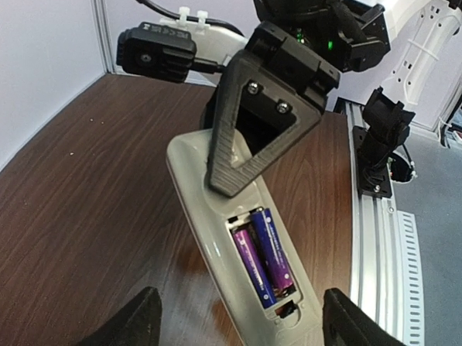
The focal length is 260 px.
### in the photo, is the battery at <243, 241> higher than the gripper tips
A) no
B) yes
B)

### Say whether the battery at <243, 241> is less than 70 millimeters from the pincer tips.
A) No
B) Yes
B)

